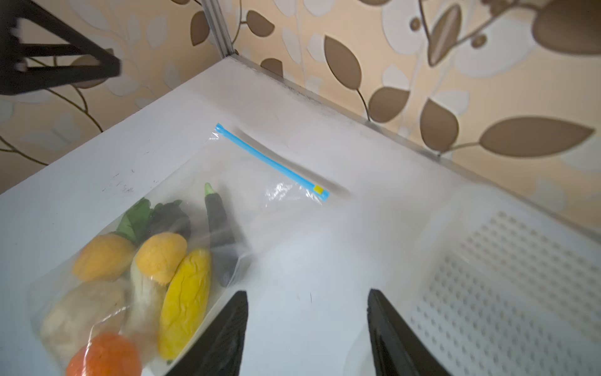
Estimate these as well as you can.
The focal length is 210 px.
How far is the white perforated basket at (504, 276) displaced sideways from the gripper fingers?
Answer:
Right 25.8 cm
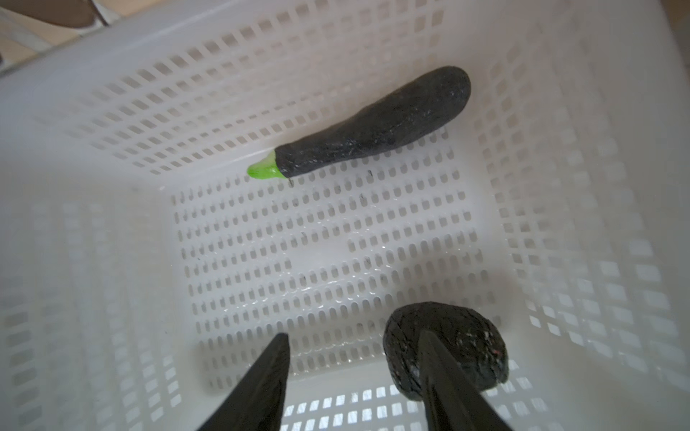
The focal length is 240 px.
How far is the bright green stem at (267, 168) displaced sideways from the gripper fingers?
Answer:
Left 6.3 cm
